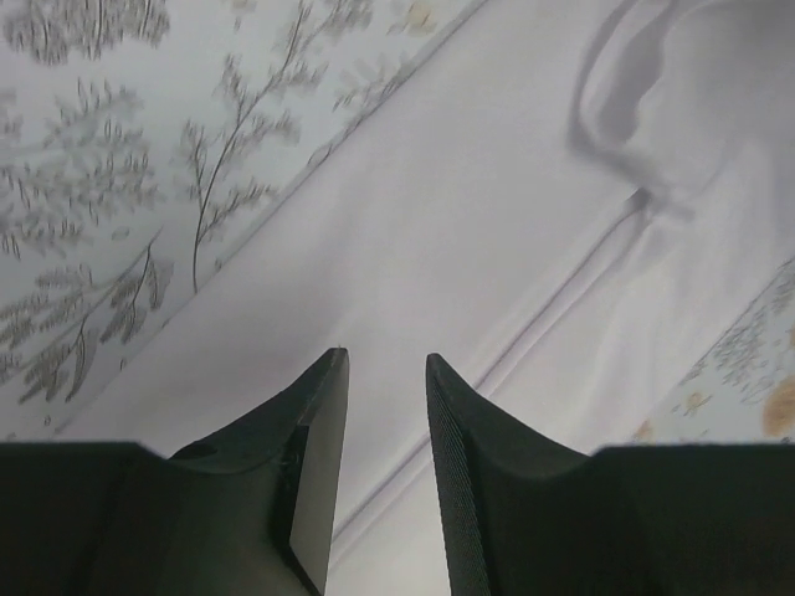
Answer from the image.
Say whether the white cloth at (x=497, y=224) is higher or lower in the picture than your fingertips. Higher.
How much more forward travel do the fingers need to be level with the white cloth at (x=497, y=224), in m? 0.082 metres.
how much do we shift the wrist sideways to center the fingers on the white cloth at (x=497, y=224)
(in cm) Right: 4.9 centimetres.
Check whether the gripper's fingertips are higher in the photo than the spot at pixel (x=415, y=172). No.
